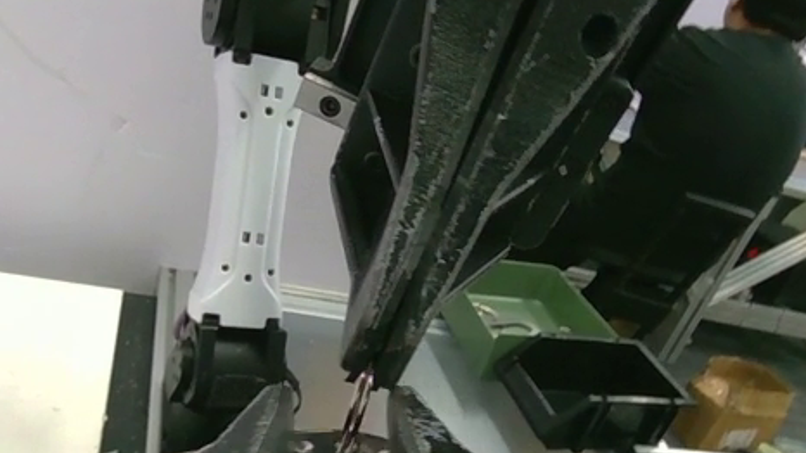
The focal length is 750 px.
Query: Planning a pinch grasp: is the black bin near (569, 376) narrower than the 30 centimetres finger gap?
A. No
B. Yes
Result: B.
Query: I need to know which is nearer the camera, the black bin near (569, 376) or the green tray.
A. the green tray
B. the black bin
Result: B.
